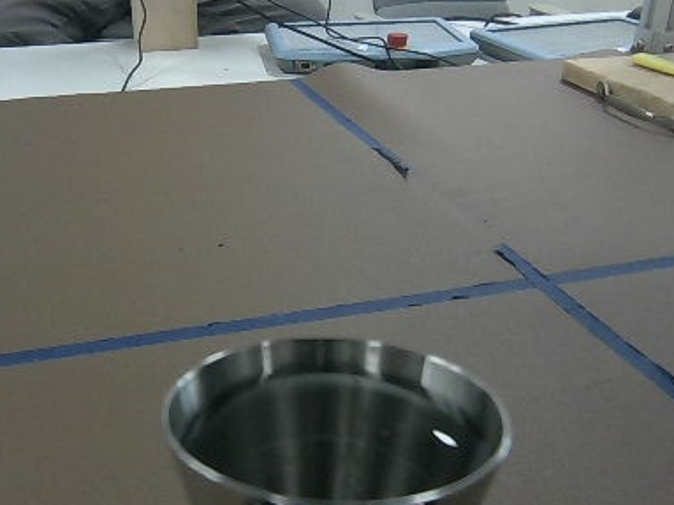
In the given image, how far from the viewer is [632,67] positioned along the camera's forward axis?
740mm

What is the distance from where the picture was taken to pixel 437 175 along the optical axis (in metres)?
0.547

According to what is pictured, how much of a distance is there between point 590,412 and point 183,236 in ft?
0.758

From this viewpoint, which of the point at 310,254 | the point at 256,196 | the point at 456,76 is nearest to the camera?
the point at 310,254

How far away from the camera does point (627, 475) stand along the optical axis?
11.62 inches

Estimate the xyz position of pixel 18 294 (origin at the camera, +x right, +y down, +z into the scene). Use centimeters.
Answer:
(-15.5, 2.1, 38.6)

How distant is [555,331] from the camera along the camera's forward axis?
0.378 m

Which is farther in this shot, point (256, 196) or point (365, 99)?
point (365, 99)

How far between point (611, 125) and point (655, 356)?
328 mm

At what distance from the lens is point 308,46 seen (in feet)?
3.940

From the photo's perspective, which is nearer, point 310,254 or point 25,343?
point 25,343

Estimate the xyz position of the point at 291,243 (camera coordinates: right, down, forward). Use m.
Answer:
(-0.025, -0.005, 0.448)

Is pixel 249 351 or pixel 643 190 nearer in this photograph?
pixel 249 351

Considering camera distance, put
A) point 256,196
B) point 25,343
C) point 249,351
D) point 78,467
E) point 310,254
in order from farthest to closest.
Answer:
1. point 256,196
2. point 310,254
3. point 25,343
4. point 78,467
5. point 249,351

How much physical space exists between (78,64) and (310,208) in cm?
84.2

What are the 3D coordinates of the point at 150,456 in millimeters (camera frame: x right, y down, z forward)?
(-67, 73, 288)

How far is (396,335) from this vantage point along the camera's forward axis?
0.369 metres

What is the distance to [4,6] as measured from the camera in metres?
1.344

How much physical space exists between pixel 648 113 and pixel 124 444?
1.671ft

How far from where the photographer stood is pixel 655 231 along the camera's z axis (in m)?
0.480

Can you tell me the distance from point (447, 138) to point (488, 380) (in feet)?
1.000

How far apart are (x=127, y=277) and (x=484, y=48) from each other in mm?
1009

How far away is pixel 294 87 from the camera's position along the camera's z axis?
2.392 ft
